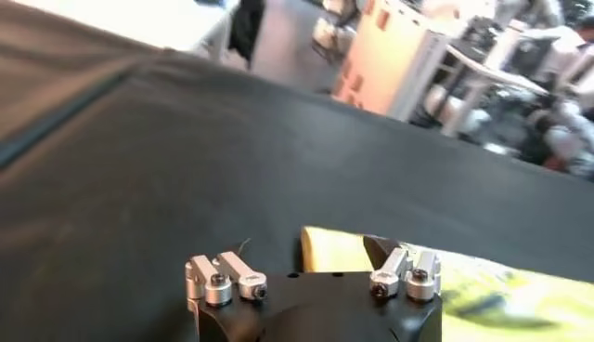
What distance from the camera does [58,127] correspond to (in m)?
0.297

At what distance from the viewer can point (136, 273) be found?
0.711ft

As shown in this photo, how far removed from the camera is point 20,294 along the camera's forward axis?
185 mm

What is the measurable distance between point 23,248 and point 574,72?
2387mm

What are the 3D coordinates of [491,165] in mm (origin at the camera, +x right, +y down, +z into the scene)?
(349, -11, 545)

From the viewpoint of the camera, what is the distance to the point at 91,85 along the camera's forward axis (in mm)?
365

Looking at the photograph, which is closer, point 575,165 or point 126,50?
point 126,50

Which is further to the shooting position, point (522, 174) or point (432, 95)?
point (432, 95)

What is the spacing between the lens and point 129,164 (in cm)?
29.0

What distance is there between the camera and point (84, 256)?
0.214 m

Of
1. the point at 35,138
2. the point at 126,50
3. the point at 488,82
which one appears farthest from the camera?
the point at 488,82

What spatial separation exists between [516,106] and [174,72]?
4798mm

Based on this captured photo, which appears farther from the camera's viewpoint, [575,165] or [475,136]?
[475,136]

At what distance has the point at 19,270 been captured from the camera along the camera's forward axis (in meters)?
0.194

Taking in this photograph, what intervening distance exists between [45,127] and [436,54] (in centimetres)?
115.5

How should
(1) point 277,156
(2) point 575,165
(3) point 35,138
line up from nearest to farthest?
(3) point 35,138 < (1) point 277,156 < (2) point 575,165

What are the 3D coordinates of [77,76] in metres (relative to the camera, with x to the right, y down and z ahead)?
(-0.270, -0.117, 0.370)

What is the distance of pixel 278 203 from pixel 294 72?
261.6cm

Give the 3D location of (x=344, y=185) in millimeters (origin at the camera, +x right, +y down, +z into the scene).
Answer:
(58, 16, 373)

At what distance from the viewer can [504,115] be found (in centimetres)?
375.0

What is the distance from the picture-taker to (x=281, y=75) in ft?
8.509

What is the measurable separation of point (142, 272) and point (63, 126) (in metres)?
0.187

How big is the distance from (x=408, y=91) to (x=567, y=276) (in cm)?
91.7
